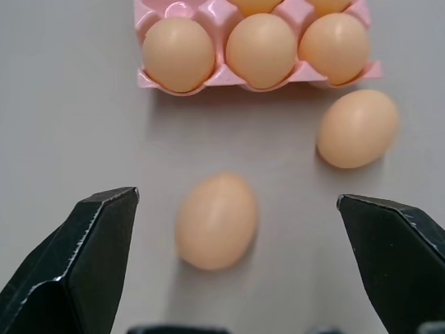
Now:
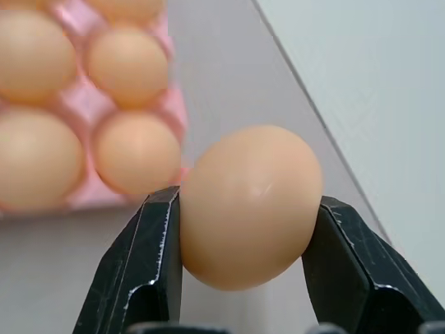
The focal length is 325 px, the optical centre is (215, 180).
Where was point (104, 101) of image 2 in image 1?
[308, 10]
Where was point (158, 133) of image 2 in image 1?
[354, 28]
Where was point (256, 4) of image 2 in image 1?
out of view
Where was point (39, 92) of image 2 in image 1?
[267, 4]
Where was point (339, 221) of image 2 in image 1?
on the gripper
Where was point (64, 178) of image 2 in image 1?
[288, 59]
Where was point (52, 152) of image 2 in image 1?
[281, 40]
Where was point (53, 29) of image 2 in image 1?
out of view
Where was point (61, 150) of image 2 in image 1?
[286, 39]
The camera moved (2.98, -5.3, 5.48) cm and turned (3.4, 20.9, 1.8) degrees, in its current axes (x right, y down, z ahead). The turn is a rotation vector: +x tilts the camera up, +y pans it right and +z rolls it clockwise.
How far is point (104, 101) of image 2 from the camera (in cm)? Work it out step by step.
In image 1: (308, 10)
Lens distortion: small
With the camera's turn undone = (308, 10) rotated by (-3.4, -20.9, -1.8) degrees = (181, 38)
Parallax in x = 181 - 104 = 77 px
Pixels from centre = 181 - 215 = -34 px
Depth = (focal length · move right - pixels from centre · move ahead) / parallax = (325 · 2.98 - (-34) · 5.48) / 77 = (968.5 - (-186.32)) / 77 = 1154.82 / 77 = 15.0 cm
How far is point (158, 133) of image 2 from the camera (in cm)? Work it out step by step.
In image 1: (354, 28)
Lens distortion: small
With the camera's turn undone = (354, 28) rotated by (-3.4, -20.9, -1.8) degrees = (222, 59)
Parallax in y = 59 - 133 = -74 px
Pixels from centre = 59 - 180 = -121 px
Depth = (focal length · move down - pixels from centre · move ahead) / parallax = (325 · (-5.3) - (-121) · 5.48) / (-74) = (-1722.5 - (-663.08)) / (-74) = -1059.42 / (-74) = 14.3 cm
